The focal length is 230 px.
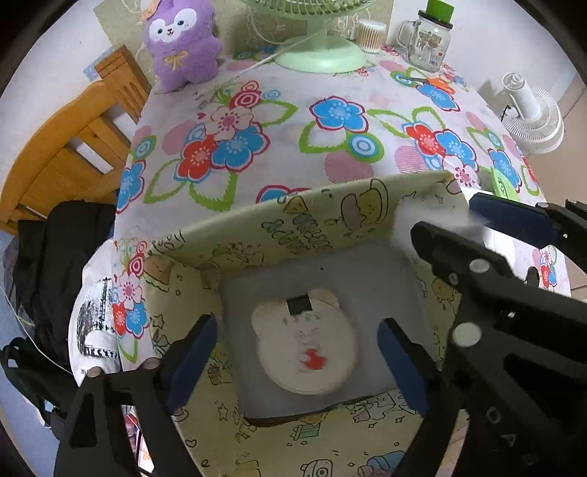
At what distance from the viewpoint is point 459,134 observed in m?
0.24

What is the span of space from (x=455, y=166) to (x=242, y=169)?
27.1cm

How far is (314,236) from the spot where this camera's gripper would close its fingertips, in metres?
0.05

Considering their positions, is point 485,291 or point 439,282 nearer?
point 485,291

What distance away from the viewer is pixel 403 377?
7.3 centimetres

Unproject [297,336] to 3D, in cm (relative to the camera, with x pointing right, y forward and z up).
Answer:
(0.1, 16.9, -6.3)

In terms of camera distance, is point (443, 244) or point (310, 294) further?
point (310, 294)

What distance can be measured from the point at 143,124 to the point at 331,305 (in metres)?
0.41

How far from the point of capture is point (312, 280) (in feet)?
0.63

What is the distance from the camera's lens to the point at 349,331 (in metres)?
0.17

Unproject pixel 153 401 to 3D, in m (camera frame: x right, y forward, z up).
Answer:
(-0.045, 0.049, -0.046)

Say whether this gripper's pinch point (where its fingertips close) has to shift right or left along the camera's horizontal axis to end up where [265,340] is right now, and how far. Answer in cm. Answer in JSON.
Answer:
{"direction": "left", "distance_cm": 2.4}

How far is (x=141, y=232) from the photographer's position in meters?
0.22

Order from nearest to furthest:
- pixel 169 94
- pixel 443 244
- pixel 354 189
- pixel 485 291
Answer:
pixel 485 291 → pixel 443 244 → pixel 354 189 → pixel 169 94

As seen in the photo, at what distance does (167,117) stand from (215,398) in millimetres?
388

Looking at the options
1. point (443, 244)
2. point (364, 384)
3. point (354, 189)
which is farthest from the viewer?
point (364, 384)

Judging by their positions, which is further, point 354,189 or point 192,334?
point 354,189

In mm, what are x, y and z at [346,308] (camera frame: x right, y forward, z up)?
(43, 184, -44)

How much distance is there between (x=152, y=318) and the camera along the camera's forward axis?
99 mm

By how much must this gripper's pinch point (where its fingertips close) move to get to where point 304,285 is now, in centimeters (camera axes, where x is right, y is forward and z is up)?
(0.8, 6.0, 1.0)

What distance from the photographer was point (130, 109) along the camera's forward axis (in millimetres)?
320

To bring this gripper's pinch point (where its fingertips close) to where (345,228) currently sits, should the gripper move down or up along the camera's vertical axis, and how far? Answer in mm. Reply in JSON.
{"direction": "up", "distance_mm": 53}

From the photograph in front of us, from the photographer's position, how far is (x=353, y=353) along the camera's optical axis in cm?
16.3

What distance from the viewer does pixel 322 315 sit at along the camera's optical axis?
0.564 feet

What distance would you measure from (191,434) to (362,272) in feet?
0.58

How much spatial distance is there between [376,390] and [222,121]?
362 mm

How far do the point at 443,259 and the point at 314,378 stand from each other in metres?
0.14
